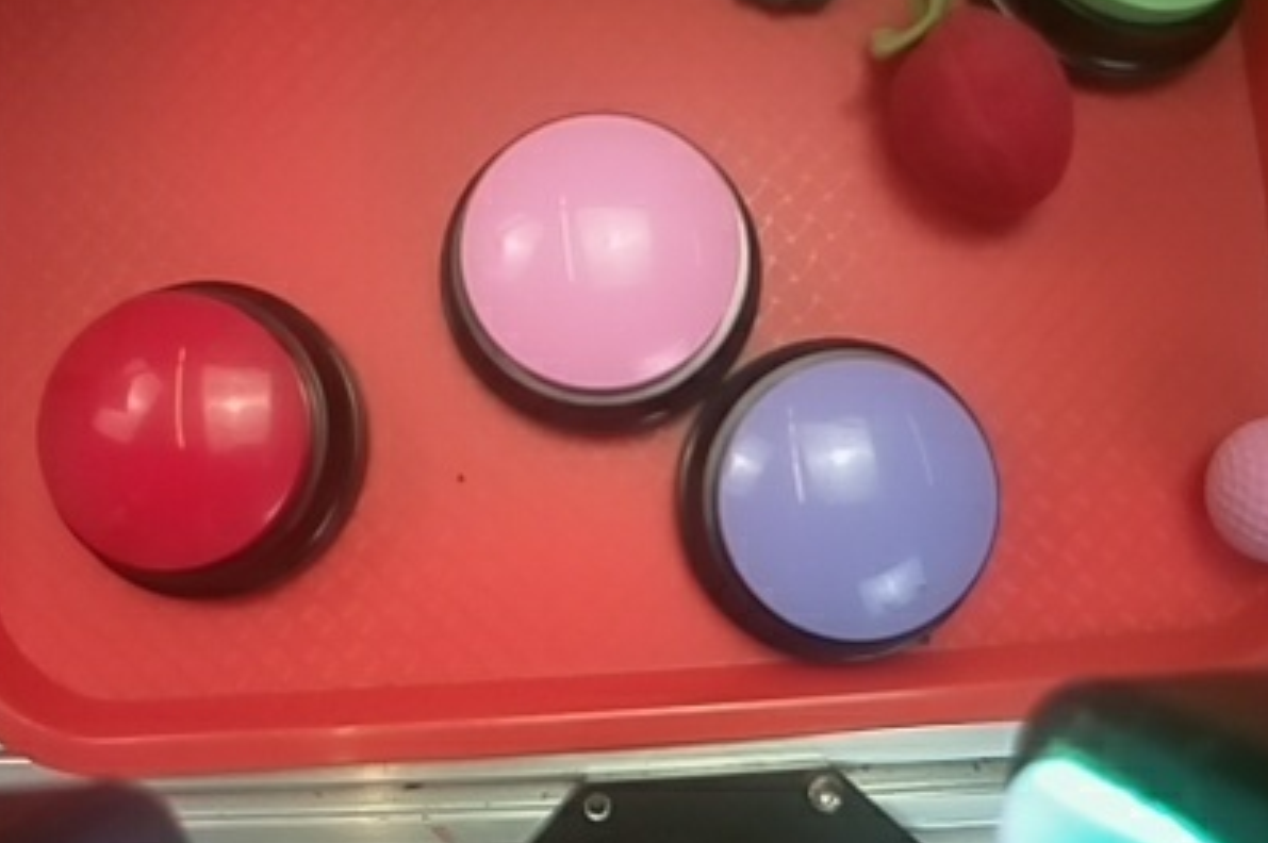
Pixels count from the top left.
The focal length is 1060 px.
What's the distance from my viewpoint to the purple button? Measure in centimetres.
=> 26.2 centimetres.
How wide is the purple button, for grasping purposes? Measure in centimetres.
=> 8.2 centimetres.
